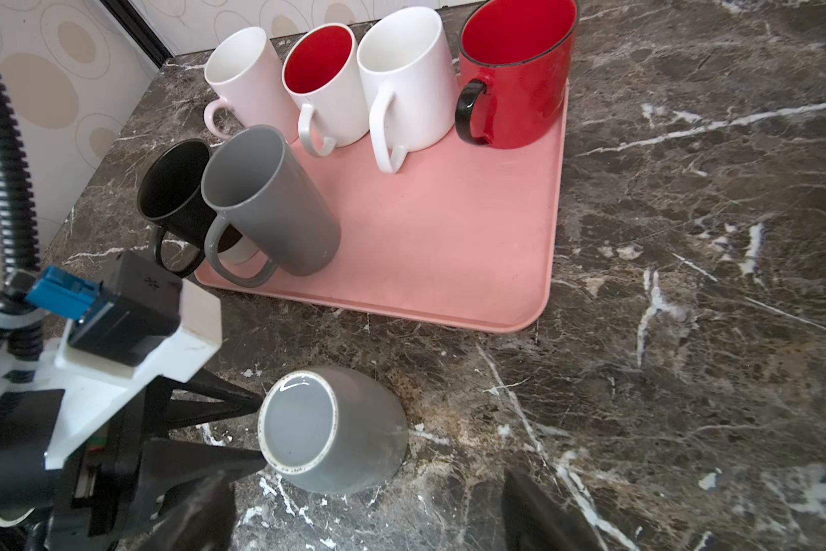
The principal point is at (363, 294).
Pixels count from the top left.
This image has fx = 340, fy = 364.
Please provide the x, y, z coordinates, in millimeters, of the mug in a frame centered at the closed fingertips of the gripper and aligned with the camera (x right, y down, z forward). (-17, 18, 88)
